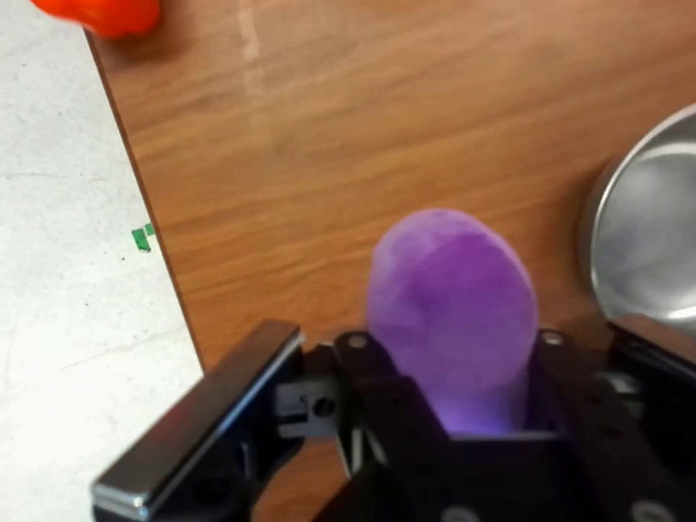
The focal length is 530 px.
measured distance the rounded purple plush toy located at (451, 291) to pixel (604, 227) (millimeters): 181
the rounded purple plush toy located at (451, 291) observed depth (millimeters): 135
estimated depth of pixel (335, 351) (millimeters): 120
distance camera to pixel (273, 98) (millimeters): 273
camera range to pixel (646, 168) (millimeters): 271
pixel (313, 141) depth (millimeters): 276
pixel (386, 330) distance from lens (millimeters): 135
